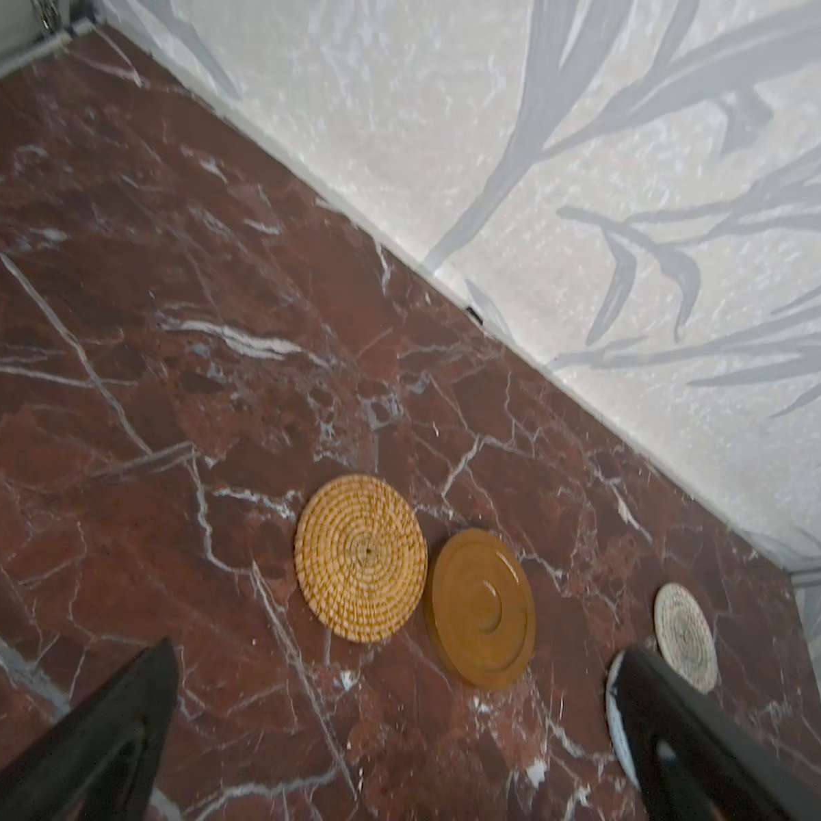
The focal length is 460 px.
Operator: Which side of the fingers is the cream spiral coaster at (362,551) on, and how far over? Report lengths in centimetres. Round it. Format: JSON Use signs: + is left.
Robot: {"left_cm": 2}
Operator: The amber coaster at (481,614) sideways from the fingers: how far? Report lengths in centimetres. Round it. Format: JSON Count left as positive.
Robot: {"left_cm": -7}
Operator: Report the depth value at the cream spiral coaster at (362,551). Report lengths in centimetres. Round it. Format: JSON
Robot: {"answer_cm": 33}
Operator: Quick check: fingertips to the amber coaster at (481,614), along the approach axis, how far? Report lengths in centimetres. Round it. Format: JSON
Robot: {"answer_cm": 19}
